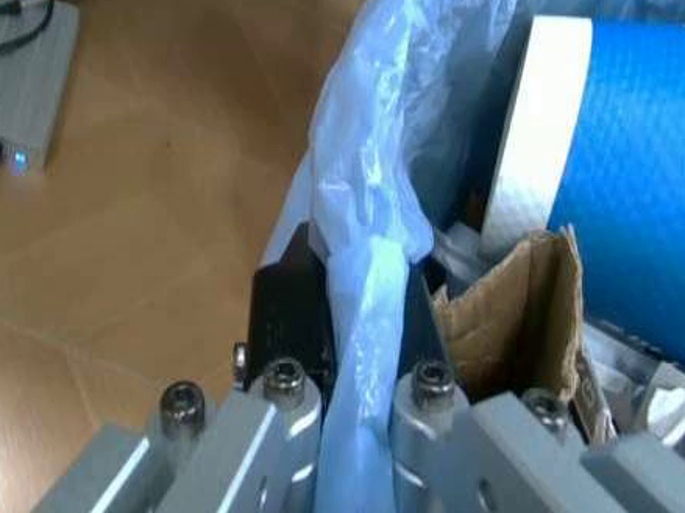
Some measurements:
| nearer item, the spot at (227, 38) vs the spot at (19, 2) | spot at (19, 2) |
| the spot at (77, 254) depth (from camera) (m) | 0.804 |
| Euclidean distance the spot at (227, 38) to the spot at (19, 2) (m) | 0.410 |
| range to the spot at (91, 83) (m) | 0.908 |
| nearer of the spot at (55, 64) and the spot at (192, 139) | spot at (55, 64) |
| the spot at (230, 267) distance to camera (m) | 0.931 |
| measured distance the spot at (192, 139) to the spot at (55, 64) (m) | 0.262 |
